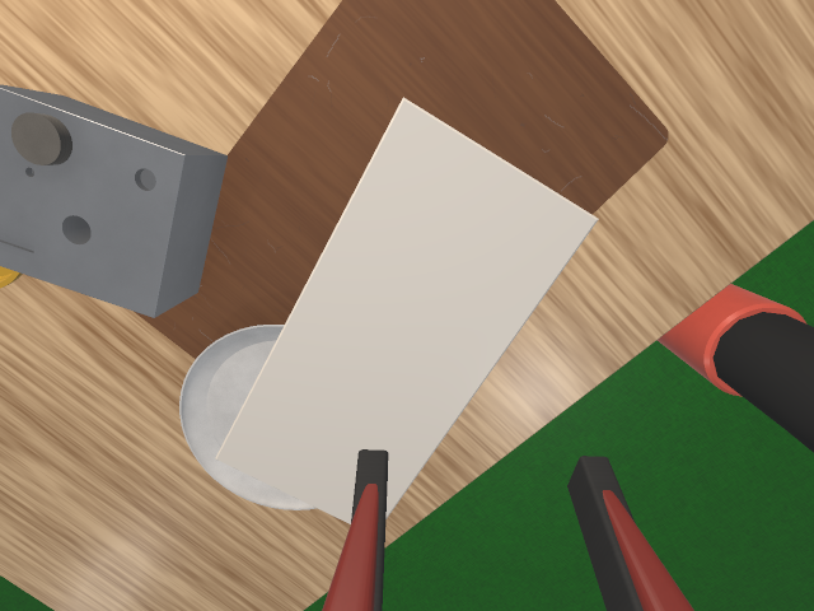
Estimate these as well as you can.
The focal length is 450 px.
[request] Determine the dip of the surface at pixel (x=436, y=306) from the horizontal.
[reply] ~0 deg.
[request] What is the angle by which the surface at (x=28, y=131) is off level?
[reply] ~0 deg.
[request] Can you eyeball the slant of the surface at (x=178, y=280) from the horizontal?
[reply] ~90 deg.
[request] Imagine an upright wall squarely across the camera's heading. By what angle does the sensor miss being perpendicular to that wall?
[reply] ~18 deg.
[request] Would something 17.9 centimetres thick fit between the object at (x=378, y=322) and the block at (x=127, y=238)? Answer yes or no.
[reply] No.
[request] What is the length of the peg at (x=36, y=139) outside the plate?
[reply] ~1.1 centimetres.
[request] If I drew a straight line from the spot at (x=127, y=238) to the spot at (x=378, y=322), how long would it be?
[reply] ~26.0 centimetres.
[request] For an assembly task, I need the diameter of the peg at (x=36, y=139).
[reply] ~3.4 centimetres.
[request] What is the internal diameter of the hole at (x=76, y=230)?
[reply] ~2.2 centimetres.
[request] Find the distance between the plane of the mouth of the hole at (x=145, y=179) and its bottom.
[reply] ~0.7 centimetres.
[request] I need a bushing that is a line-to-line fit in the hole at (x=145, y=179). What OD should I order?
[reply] ~1.5 centimetres.
